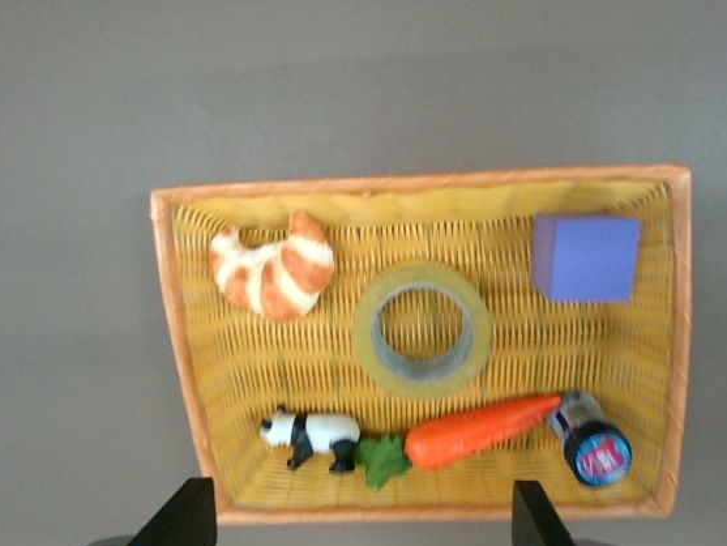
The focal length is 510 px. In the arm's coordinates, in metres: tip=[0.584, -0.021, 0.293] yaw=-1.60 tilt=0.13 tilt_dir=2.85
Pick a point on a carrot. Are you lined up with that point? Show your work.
Carrot: at (483, 433)
Spot straight below the gripper: (394, 319)
Gap right in the picture ≈ 0.077 m
Gap up in the picture ≈ -0.096 m
Picture right, in the arm's axes = (cos(yaw), sin(yaw)) = (cos(-1.60), sin(-1.60)) = (-0.029, -1.000)
Picture up, in the arm's axes = (-sin(yaw), cos(yaw)) = (1.000, -0.029)
Move = gap right × picture right + gap up × picture up = 0.077 × (-0.029, -1.000) + (-0.096) × (1.000, -0.029) = (-0.098, -0.074) m
Goal = tip + move = (0.584, -0.021) + (-0.098, -0.074) = (0.486, -0.095) m
Length of the move = √((-0.098)² + (-0.074)²) = 0.123 m
Lined up (within 0.02 m)? 0.123 ≥ 0.02, so no
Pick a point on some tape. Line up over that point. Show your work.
Tape: at (420, 328)
Spot straight below the gripper: (394, 319)
Gap right in the picture ≈ 0.022 m
Gap up in the picture ≈ -0.008 m
Picture right, in the arm's axes = (cos(yaw), sin(yaw)) = (cos(-1.60), sin(-1.60)) = (-0.029, -1.000)
Picture up, in the arm's axes = (-sin(yaw), cos(yaw)) = (1.000, -0.029)
Move = gap right × picture right + gap up × picture up = 0.022 × (-0.029, -1.000) + (-0.008) × (1.000, -0.029) = (-0.009, -0.022) m
Goal = tip + move = (0.584, -0.021) + (-0.009, -0.022) = (0.575, -0.043) m
Length of the move = √((-0.009)² + (-0.022)²) = 0.024 m
Lined up already (within 0.02 m)? 0.024 ≥ 0.02, so no
